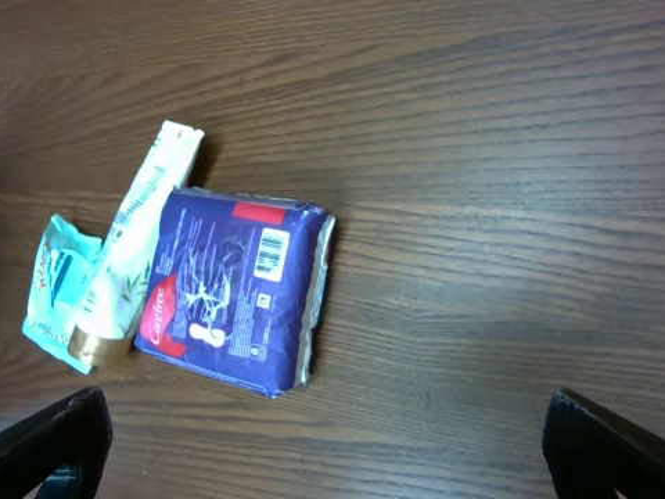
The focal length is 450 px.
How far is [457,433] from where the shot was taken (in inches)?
11.87

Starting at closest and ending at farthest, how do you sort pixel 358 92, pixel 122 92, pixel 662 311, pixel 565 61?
pixel 662 311, pixel 565 61, pixel 358 92, pixel 122 92

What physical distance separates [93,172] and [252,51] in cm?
19.9

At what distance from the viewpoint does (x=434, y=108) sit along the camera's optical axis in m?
0.319

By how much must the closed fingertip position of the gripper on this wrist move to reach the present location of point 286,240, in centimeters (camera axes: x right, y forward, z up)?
(-2.8, 19.6, 4.0)

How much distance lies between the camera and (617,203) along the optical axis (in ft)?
0.906

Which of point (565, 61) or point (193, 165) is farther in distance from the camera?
point (193, 165)

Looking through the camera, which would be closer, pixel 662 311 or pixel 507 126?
pixel 662 311

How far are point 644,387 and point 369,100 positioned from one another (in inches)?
10.15

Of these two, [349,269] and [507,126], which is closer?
[507,126]

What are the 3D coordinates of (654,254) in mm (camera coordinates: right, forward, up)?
(191, 268, -3)

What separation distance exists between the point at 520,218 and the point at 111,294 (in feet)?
1.032

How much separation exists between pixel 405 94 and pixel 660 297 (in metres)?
0.207

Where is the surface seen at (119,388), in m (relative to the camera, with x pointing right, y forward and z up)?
(-0.195, 0.407, -0.128)

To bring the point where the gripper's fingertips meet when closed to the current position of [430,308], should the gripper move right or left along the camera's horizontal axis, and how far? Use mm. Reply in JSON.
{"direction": "right", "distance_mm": 69}

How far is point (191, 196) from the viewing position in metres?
0.324

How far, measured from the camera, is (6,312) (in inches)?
18.45

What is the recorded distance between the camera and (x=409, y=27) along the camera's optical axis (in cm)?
32.8

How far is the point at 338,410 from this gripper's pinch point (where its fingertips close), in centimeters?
25.1

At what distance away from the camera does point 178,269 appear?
314mm

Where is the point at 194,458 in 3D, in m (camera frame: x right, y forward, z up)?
(-0.116, 0.374, -0.175)

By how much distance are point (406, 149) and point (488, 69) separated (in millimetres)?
75

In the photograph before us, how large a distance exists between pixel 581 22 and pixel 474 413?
0.263m

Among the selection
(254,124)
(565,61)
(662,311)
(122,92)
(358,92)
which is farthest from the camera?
(122,92)

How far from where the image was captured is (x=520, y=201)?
0.970ft

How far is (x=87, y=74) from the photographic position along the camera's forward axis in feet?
1.451

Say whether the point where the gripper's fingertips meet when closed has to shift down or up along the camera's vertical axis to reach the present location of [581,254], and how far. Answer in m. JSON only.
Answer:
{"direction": "up", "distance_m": 0.031}
